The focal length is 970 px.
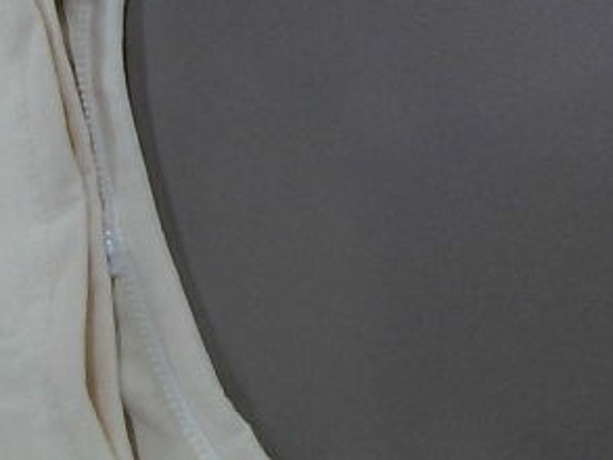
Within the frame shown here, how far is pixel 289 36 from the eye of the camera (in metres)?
0.28

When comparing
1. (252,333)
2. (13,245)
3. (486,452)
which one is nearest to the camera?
(486,452)

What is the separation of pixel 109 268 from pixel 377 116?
89 millimetres

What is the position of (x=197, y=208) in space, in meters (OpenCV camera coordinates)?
(-0.031, -0.006, 0.283)

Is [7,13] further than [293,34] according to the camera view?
Yes

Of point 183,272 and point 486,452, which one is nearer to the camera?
point 486,452

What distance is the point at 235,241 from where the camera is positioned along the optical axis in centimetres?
27.7

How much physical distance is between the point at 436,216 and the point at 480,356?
3.8cm

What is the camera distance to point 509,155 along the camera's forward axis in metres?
0.25

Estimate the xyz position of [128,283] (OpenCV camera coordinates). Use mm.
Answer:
(-50, 15, 286)

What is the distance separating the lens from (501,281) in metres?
0.25

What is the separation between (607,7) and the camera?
24.4 cm

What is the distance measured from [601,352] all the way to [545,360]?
1.4cm

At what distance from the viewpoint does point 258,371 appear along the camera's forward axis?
0.27 m

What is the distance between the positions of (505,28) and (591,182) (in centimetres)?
4.8

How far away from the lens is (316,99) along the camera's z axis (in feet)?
0.89

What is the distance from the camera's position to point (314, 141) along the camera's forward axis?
0.27 metres

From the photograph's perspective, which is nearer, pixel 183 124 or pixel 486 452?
pixel 486 452

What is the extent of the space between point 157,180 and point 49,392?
66 millimetres

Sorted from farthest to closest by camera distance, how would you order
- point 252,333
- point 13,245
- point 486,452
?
point 13,245, point 252,333, point 486,452

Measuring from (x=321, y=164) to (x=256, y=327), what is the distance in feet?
0.16

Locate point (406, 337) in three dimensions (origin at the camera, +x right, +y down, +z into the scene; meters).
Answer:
(0.027, 0.028, 0.257)

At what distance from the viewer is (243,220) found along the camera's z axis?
10.90 inches
